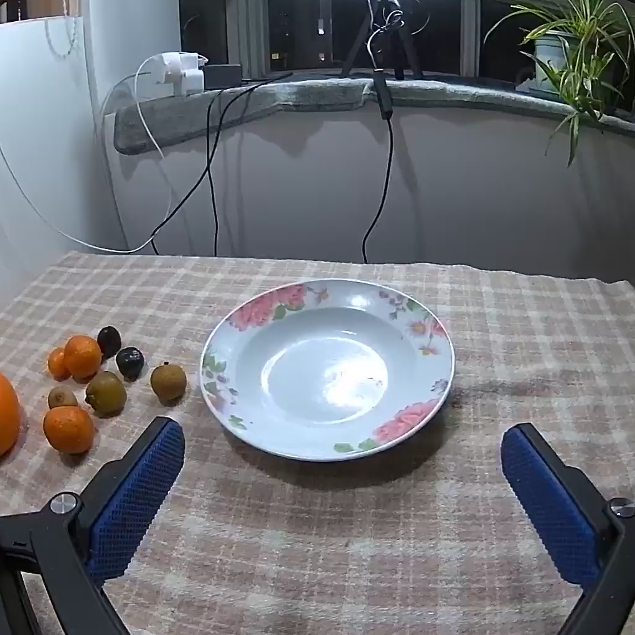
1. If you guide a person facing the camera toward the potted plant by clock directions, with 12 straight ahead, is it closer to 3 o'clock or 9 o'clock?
9 o'clock
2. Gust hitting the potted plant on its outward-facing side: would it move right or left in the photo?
left
